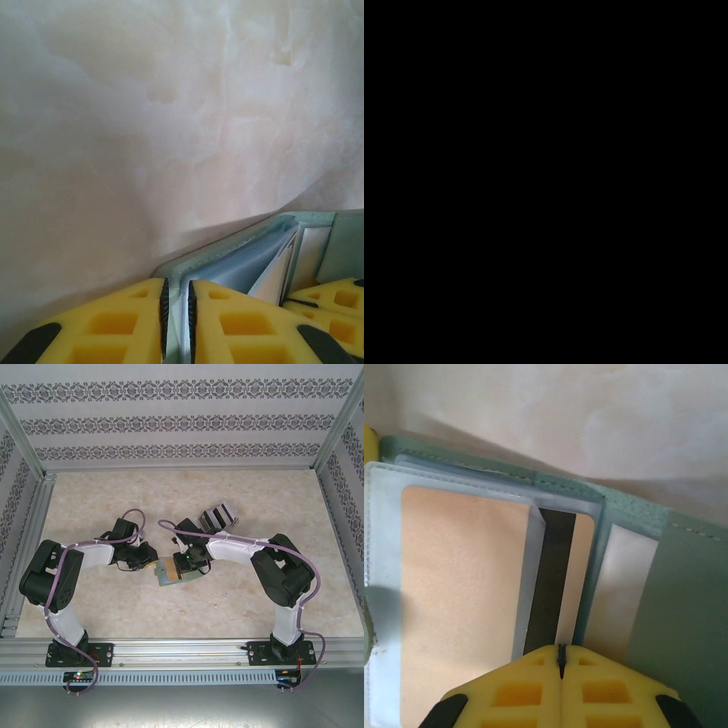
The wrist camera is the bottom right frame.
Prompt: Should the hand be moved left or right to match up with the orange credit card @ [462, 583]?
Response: left

